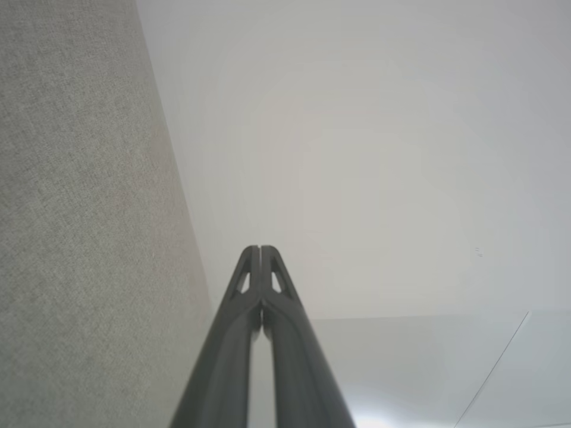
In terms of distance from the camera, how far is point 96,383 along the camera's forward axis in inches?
7.23

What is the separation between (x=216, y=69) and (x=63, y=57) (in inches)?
13.67

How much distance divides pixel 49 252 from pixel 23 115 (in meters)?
0.077

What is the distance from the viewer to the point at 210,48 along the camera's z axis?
481mm

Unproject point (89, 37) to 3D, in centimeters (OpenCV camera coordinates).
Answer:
(-14.9, -13.5, 21.1)

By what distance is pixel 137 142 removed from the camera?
0.897ft

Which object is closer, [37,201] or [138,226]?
[37,201]

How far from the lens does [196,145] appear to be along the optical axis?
56.1 cm

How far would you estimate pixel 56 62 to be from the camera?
0.570 feet

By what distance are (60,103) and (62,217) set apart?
7.4 centimetres

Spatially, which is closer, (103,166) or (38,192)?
(38,192)

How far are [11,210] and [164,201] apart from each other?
0.190 m

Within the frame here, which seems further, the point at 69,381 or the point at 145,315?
the point at 145,315

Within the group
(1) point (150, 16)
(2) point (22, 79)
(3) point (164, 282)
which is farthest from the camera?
(1) point (150, 16)

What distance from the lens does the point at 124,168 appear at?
24.4 centimetres

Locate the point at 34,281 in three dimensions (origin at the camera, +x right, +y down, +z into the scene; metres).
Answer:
(-0.137, 0.037, 0.145)

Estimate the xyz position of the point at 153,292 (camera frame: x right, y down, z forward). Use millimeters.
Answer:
(-132, 78, 278)

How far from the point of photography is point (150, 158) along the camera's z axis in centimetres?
29.9

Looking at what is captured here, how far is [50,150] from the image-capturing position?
16.3 centimetres

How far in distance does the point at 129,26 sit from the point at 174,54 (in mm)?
218

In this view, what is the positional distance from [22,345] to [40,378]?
0.080 feet

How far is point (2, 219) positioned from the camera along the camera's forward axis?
13.0 cm

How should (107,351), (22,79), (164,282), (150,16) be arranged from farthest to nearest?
(150,16), (164,282), (107,351), (22,79)
